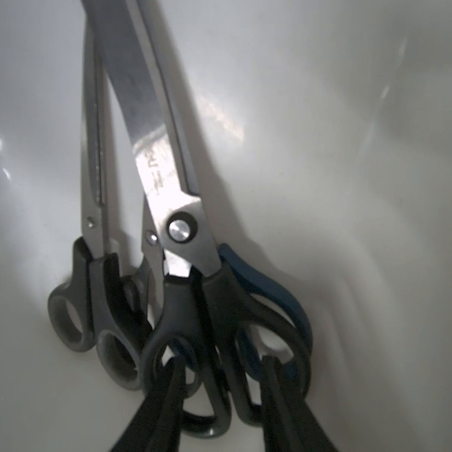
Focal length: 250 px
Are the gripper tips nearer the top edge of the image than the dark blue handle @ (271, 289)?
no
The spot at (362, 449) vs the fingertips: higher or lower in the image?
lower
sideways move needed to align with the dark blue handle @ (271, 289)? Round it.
2 cm to the right
